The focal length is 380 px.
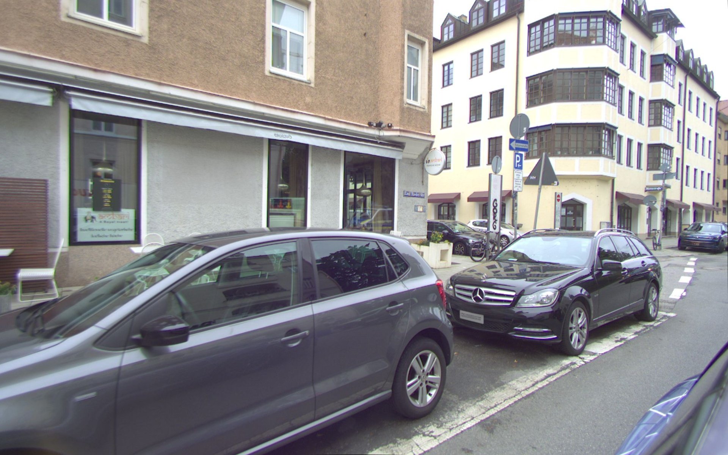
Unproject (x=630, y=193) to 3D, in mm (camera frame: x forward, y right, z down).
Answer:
(24185, 17423, -1825)

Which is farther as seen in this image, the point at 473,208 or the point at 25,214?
the point at 473,208

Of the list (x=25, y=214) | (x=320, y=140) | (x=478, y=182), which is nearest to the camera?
(x=25, y=214)

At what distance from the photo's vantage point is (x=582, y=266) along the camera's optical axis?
15.8ft

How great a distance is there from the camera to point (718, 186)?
134ft

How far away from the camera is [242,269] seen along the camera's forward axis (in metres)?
3.41

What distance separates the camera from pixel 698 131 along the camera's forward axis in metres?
36.0

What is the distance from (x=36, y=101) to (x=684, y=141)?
145 feet

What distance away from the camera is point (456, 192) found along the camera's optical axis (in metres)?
28.8

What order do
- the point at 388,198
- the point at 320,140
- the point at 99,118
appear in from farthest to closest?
the point at 388,198
the point at 320,140
the point at 99,118

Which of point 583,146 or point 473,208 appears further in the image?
point 473,208

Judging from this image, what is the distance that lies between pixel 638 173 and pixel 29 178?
32.5 metres

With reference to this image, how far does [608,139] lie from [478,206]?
8.76m

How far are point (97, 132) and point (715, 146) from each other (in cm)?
5458

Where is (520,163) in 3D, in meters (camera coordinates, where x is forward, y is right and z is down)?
(24.83, 10.63, -3.75)

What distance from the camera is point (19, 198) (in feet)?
20.8

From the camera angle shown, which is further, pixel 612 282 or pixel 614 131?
pixel 614 131

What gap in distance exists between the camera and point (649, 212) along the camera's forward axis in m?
28.2

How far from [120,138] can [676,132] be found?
3657 centimetres

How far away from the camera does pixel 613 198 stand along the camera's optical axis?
24035 mm

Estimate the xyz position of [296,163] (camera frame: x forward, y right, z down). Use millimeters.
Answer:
(10352, -1714, -1575)

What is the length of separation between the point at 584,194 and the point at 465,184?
7933mm

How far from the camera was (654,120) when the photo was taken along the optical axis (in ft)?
92.5
